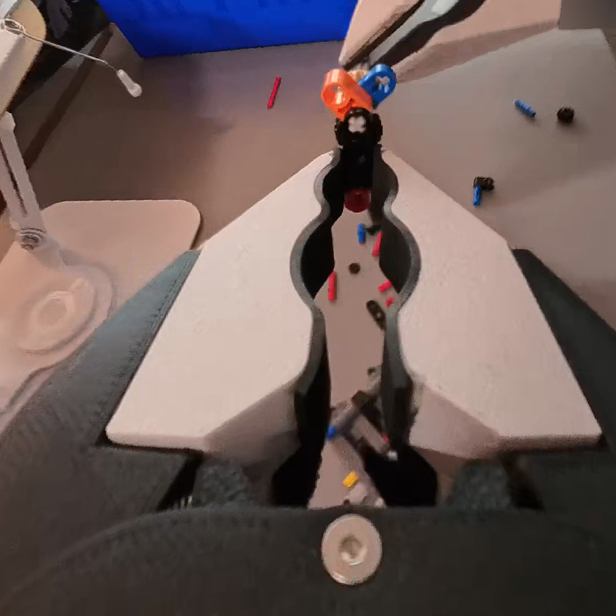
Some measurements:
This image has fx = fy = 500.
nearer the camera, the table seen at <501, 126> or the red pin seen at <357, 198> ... red pin
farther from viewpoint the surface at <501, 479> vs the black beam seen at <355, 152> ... black beam seen at <355, 152>
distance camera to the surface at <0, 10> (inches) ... 12.0
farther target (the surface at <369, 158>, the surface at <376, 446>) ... surface at <376, 446>
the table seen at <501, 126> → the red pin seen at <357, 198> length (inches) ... 12.8
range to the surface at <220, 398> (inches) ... 2.9
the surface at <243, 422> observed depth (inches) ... 2.8
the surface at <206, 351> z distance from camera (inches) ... 3.1
